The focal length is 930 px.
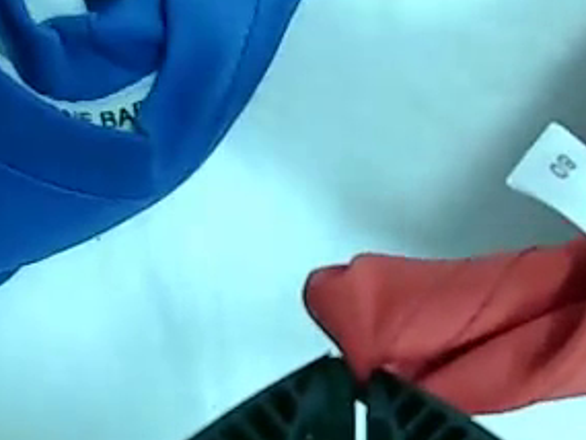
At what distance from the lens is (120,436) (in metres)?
0.230

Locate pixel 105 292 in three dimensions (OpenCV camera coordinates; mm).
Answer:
(-42, 17, 215)

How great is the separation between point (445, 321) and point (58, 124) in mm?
72

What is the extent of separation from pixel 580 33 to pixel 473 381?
0.248ft

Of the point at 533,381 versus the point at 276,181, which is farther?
the point at 276,181

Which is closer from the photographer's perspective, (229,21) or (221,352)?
(229,21)

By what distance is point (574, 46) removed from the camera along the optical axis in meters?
0.183

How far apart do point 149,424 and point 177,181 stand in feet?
0.246

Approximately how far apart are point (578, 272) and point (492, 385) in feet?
0.085

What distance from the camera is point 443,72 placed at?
18.8 centimetres

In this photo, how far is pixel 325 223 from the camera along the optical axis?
0.666ft

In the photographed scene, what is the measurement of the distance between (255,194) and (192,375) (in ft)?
0.160

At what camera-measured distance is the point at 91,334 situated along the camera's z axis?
0.721 ft

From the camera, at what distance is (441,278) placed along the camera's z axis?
0.153m

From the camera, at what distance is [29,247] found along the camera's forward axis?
18.7 centimetres

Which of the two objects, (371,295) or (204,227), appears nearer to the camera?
(371,295)

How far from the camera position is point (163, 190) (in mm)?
177

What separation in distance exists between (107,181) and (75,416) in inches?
3.20

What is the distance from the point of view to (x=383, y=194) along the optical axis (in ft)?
0.654

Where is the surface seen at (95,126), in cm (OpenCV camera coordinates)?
(-3.3, -1.6, 16.3)

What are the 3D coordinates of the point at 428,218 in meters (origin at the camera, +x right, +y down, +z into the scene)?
(0.029, 0.000, 0.200)
